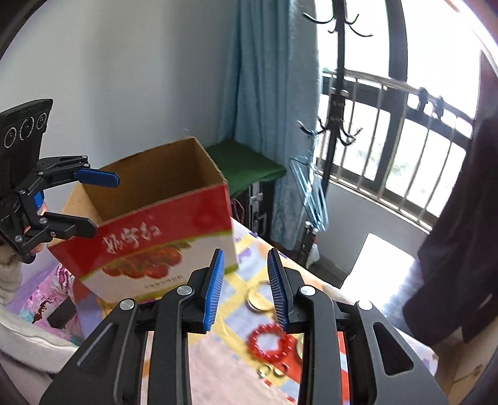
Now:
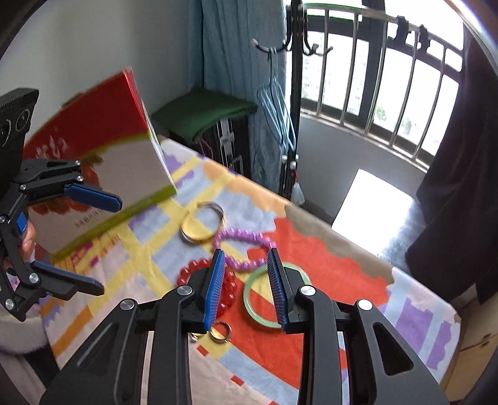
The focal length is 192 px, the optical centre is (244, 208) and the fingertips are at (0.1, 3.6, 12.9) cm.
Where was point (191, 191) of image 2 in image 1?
[251, 268]
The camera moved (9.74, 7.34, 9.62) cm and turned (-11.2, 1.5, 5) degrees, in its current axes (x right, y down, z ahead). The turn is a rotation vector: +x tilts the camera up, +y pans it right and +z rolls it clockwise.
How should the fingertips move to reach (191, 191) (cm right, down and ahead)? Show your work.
Match in image 1: (251, 268)
Lens distortion: small
Corrected for the turn = (251, 268) rotated by (11.2, -1.5, -5) degrees = (249, 228)
Parallax in x = 249 − 191 = 58 px
Pixels from centre = 249 − 244 = 5 px
Depth = (focal length × move right − pixels from centre × move ahead) / parallax = (192 × 9.74 − 5 × 9.62) / 58 = (1870.08 − 48.1) / 58 = 1821.98 / 58 = 31.4 cm
Right of the camera ≈ -9.0 cm
Down from the camera ≈ -2.9 cm
From the fingertips = (right, down, depth) − fingertips = (-9.0, -2.9, 31.4) − (0.1, 3.6, 12.9) = (-9.1, -6.5, 18.5) cm
Between the fingers? no
